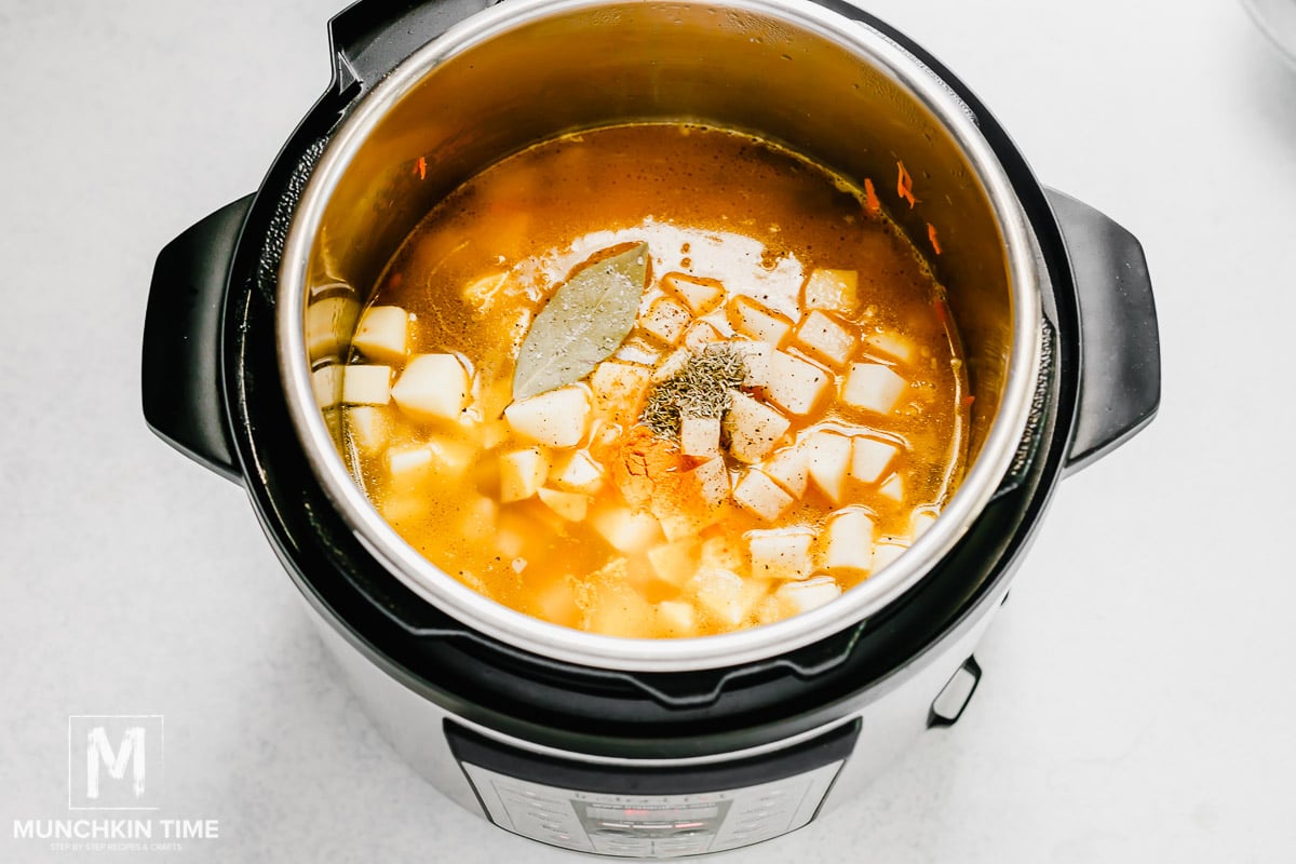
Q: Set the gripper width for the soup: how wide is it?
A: Probably around 21.8cm.
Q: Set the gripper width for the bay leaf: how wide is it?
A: Probably around 2.9cm.
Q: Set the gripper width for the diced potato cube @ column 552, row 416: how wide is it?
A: Probably around 1.9cm.
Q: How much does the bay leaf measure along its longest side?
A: 7.3cm or so.
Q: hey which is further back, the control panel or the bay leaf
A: My answer is the bay leaf.
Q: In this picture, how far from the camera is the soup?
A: Maybe 66.7cm.
